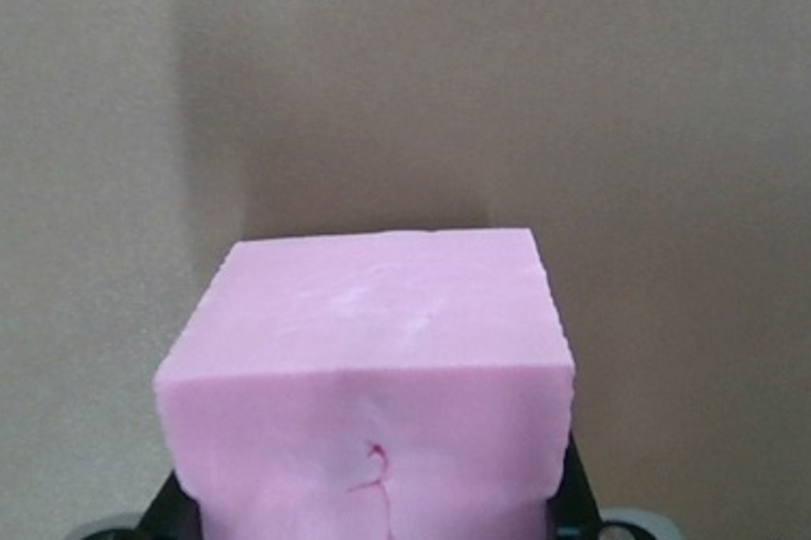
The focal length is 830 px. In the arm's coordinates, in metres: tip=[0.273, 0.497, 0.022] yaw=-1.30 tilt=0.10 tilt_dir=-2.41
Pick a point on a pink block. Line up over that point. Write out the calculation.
Pink block: pixel (363, 391)
Where the gripper would land: (384, 461)
Error right in the image ≈ -0.001 m
Error up in the image ≈ 0.037 m
Image right, in the arm's axes = (cos(yaw), sin(yaw)) = (cos(-1.30), sin(-1.30)) = (0.267, -0.964)
Image up, in the arm's axes = (-sin(yaw), cos(yaw)) = (0.964, 0.267)
Move = error right * image right + error up * image up = -0.001 * (0.267, -0.964) + 0.037 * (0.964, 0.267) = (0.035, 0.011) m
Goal = tip + move = (0.273, 0.497) + (0.035, 0.011) = (0.308, 0.508) m
Length of the move = sqrt(0.035^2 + 0.011^2) = 0.037 m
Lined up already (within 0.02 m)? 0.037 >= 0.02, so no
